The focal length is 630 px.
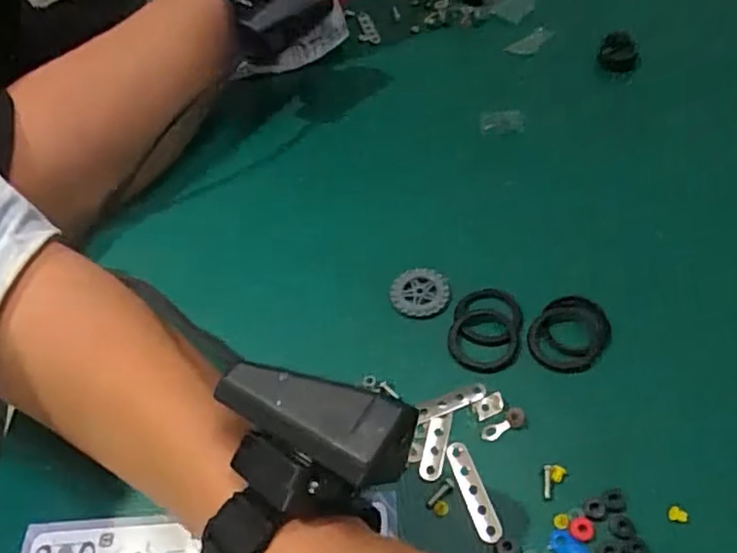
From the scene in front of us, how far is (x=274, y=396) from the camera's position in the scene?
8.97 inches

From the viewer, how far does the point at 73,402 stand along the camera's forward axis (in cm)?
27.6

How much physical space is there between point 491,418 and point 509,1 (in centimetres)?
39.4

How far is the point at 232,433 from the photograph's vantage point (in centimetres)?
24.8

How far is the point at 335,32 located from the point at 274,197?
0.159 meters

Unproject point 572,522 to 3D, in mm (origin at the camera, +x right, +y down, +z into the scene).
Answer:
(92, 110, 274)

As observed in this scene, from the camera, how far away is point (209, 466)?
0.775ft

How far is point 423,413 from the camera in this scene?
0.318 meters

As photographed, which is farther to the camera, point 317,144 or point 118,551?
point 317,144

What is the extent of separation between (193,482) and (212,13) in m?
0.315

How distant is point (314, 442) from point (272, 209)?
0.267m

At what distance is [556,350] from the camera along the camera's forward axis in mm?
331

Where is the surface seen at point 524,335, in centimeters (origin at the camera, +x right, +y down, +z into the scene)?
(8.7, 3.3, 34.1)

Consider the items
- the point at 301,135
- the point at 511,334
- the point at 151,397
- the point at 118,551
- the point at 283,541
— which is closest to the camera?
the point at 283,541

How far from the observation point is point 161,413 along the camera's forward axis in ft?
0.842

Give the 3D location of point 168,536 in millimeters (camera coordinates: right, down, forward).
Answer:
(-91, 119, 294)

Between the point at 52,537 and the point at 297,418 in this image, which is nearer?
the point at 297,418

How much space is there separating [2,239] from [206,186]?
15.8cm

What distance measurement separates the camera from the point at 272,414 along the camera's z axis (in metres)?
0.224

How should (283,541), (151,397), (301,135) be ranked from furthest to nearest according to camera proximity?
(301,135)
(151,397)
(283,541)

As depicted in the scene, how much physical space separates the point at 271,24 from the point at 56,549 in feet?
1.061

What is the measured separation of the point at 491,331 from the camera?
34.5 centimetres
